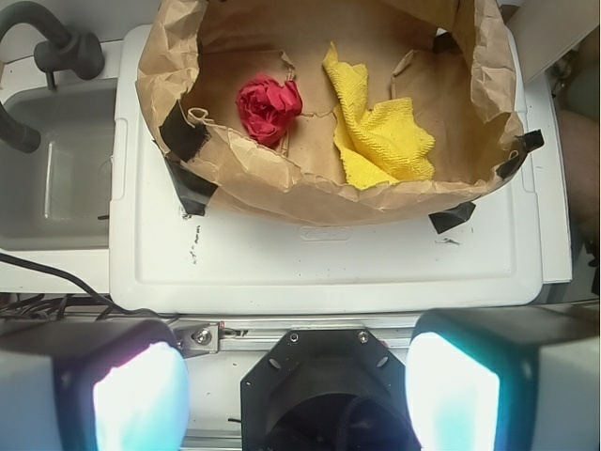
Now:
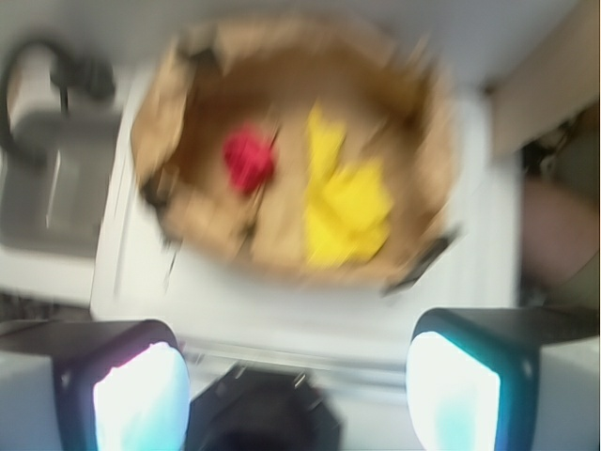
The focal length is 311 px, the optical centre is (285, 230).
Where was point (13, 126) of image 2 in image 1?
out of view
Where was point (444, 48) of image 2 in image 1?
out of view
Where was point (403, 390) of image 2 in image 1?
hidden
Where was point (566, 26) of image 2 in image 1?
out of view
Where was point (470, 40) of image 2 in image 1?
out of view
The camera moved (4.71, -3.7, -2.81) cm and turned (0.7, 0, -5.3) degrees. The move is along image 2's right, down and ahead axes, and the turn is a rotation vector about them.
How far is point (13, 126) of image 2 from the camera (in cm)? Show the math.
Match in image 1: out of view, so can't triangulate
Estimated depth ≈ 35.0 cm
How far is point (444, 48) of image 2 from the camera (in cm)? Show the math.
Match in image 1: out of view, so can't triangulate
Estimated depth ≈ 28.3 cm
